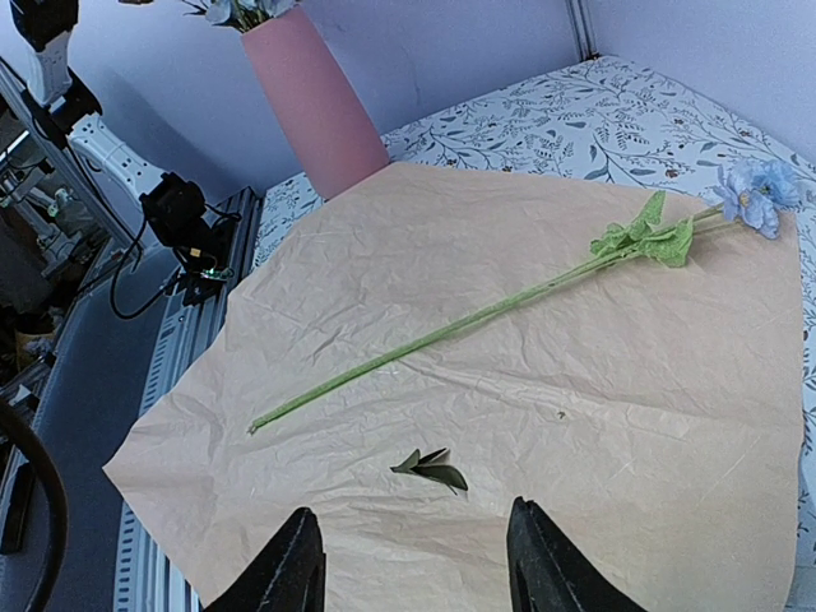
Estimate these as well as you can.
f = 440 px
Prompt: Which way, left or right, should you tell someone standing in front of the camera and facing it to turn so the green leaf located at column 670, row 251 is straight ahead?
Response: left

Prompt: Should a stitched panorama frame go on the right or left edge to reveal more space on the green leaf's side of the gripper?
Response: right

